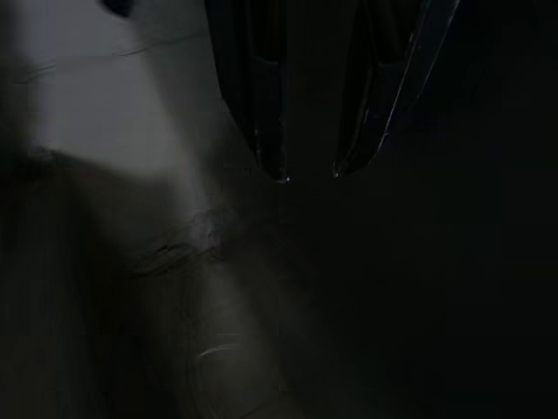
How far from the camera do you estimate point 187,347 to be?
81.1 centimetres

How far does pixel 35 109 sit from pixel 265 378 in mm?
836

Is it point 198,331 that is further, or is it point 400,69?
point 198,331

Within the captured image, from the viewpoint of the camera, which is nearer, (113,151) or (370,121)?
(370,121)

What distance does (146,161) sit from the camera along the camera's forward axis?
0.92 metres

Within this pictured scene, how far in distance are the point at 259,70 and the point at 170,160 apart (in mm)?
887

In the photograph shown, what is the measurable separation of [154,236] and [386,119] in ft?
2.96

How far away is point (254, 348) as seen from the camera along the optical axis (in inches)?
31.94

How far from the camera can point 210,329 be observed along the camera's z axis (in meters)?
0.81

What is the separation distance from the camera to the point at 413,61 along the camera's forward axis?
7.1cm

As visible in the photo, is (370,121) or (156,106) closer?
(370,121)

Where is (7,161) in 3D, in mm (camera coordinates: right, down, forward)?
(-629, -124, 791)

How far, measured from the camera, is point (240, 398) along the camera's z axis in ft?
2.62

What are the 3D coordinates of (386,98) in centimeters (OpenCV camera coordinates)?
(2.4, -2.6, 7.8)

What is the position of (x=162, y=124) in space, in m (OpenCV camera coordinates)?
(-0.295, -0.230, 0.869)

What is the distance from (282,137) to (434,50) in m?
0.04

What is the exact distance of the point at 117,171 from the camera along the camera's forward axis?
90.5 cm

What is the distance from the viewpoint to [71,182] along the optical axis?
2.776 feet

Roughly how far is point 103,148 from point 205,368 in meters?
0.59

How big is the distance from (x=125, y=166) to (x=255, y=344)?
56.1 centimetres

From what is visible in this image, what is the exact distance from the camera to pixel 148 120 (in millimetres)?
863
